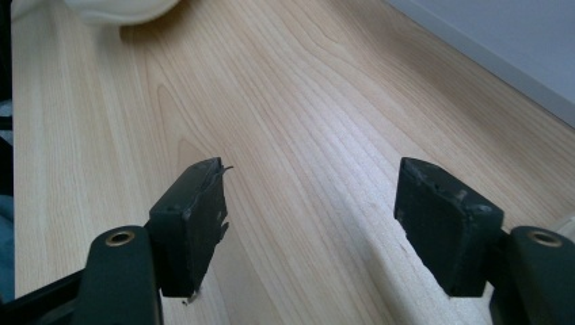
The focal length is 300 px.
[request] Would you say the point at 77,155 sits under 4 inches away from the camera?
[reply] no
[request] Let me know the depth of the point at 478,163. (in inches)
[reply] around 6.1 inches
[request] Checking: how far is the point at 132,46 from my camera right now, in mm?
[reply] around 257 millimetres
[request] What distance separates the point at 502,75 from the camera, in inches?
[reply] around 6.7 inches
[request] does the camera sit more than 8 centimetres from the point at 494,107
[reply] yes
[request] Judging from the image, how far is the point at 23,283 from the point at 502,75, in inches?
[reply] around 12.3 inches
